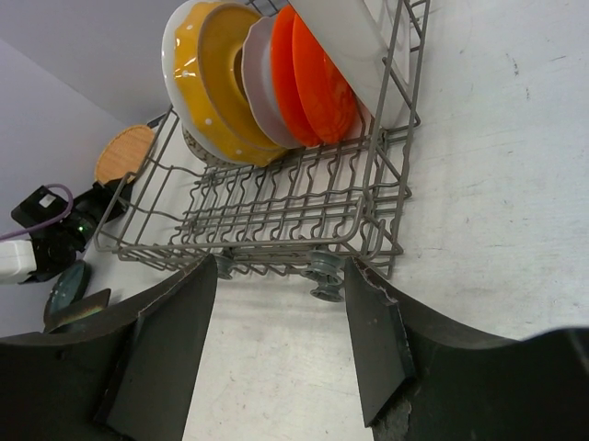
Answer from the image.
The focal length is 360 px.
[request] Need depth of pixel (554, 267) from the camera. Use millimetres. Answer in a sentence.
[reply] In camera coordinates, pixel (554, 267) has a depth of 242 mm.
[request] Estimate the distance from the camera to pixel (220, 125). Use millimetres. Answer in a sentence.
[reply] Judging by eye, pixel (220, 125) is 374 mm from the camera.
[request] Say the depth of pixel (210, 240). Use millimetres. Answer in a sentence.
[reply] The camera is separated from pixel (210, 240) by 500 mm.
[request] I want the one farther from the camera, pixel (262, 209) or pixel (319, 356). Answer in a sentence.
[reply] Between pixel (262, 209) and pixel (319, 356), the greater distance from the camera belongs to pixel (262, 209).
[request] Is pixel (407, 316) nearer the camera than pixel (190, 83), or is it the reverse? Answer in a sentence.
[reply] Between pixel (407, 316) and pixel (190, 83), the one that comes first in depth is pixel (407, 316).
